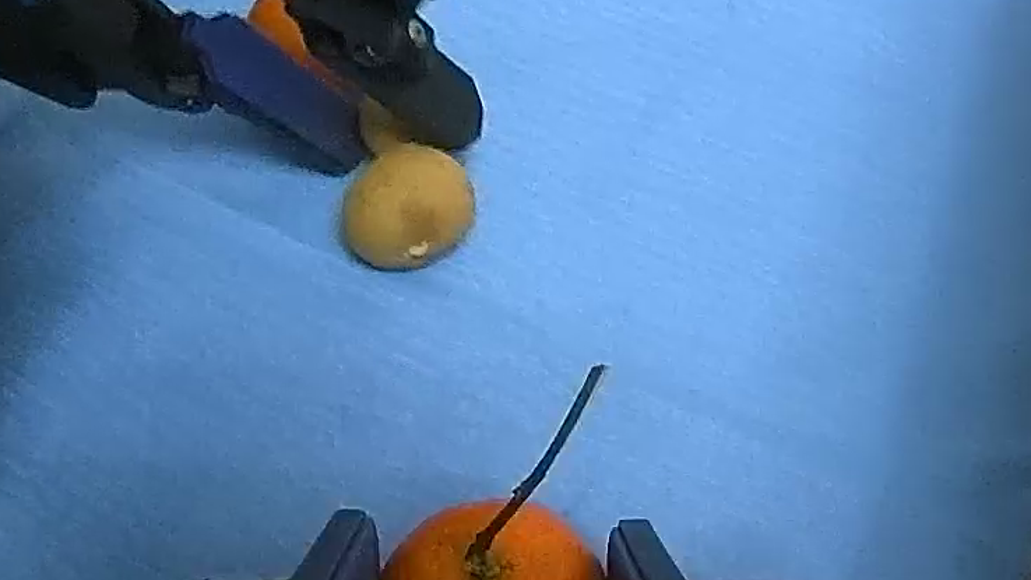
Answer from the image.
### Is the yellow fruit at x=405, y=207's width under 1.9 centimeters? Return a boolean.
False

